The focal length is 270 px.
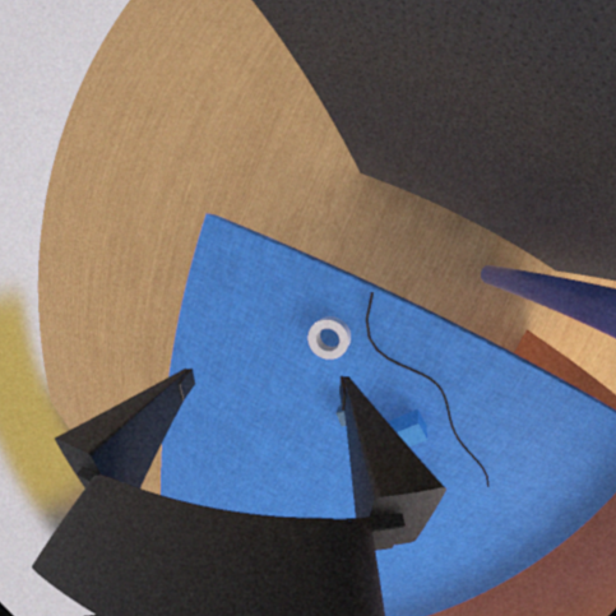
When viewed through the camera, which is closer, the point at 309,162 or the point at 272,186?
the point at 309,162

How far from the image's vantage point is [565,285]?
0.430 metres

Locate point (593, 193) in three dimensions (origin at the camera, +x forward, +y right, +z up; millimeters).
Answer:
(277, 539, 203)

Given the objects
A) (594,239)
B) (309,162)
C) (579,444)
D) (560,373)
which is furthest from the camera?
(309,162)

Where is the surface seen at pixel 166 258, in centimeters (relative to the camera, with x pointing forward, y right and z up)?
(165.5, -95.5, 32.3)

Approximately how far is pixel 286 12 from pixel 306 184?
106.4 cm

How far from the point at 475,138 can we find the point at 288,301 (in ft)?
1.581

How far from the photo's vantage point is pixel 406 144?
607 millimetres

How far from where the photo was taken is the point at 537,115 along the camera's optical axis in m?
0.221

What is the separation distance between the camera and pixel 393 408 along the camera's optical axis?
14.38 inches

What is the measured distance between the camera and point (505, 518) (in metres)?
0.333

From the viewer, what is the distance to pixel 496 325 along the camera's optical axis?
110.7cm

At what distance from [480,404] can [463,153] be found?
0.534 m

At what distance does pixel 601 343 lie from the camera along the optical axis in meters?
0.889

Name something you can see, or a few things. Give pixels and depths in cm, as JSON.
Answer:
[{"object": "block", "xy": [411, 427], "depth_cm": 32.2}]

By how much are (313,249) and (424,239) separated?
538 mm

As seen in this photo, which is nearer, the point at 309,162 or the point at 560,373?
the point at 560,373

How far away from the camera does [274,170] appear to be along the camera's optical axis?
130.6 cm
